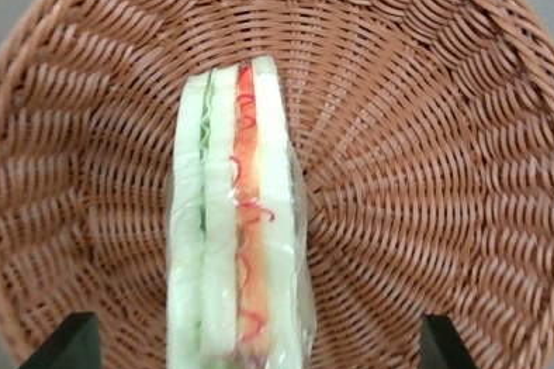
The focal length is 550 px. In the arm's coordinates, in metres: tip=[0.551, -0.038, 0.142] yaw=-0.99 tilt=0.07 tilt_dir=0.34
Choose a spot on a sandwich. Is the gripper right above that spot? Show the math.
Sandwich: pixel (234, 241)
Going straight down, the gripper lands at: (269, 285)
Error right in the picture ≈ -0.013 m
Error up in the picture ≈ 0.013 m
Picture right, in the arm's axes = (cos(yaw), sin(yaw)) = (cos(-0.99), sin(-0.99)) = (0.549, -0.836)
Picture up, in the arm's axes = (-sin(yaw), cos(yaw)) = (0.836, 0.549)
Move = error right × picture right + error up × picture up = -0.013 × (0.549, -0.836) + 0.013 × (0.836, 0.549) = (0.004, 0.018) m
Target = tip + move = (0.551, -0.038) + (0.004, 0.018) = (0.555, -0.020) m
Length of the move = √(0.004² + 0.018²) = 0.018 m
Lined up (within 0.02 m)? 0.018 < 0.02, so yes
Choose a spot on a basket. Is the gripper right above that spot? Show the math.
Basket: pixel (442, 140)
Going straight down, the gripper lands at: (269, 285)
Error right in the picture ≈ 0.089 m
Error up in the picture ≈ 0.042 m
Picture right, in the arm's axes = (cos(yaw), sin(yaw)) = (cos(-0.99), sin(-0.99)) = (0.549, -0.836)
Picture up, in the arm's axes = (-sin(yaw), cos(yaw)) = (0.836, 0.549)
Move = error right × picture right + error up × picture up = 0.089 × (0.549, -0.836) + 0.042 × (0.836, 0.549) = (0.084, -0.051) m
Target = tip + move = (0.551, -0.038) + (0.084, -0.051) = (0.635, -0.089) m
Length of the move = √(0.084² + (-0.051)²) = 0.098 m
Lined up (within 0.02 m)? 0.098 ≥ 0.02, so no
